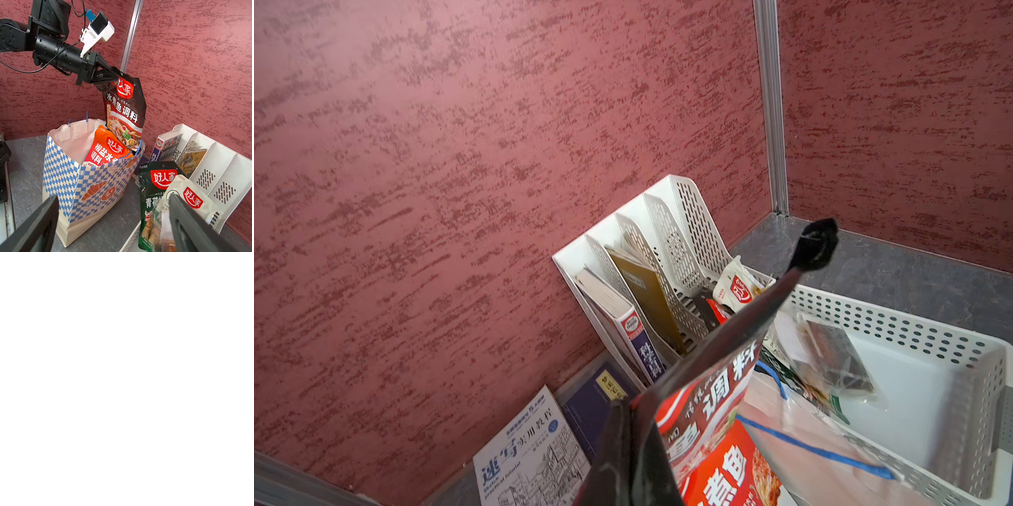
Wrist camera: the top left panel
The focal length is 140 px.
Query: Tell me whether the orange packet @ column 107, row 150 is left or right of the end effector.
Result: Hmm, left.
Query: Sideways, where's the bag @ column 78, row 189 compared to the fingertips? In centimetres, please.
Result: Roughly 7.7 cm to the left for the bag @ column 78, row 189.
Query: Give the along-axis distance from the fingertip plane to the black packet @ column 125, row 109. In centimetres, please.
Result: Looks like 33.0 cm.
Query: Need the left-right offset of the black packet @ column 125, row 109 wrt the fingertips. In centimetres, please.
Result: Probably 3.7 cm to the right.
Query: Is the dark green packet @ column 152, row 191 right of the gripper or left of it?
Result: Pretty sure it's right.
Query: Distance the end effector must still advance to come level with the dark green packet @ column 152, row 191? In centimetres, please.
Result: Around 25.0 cm forward.
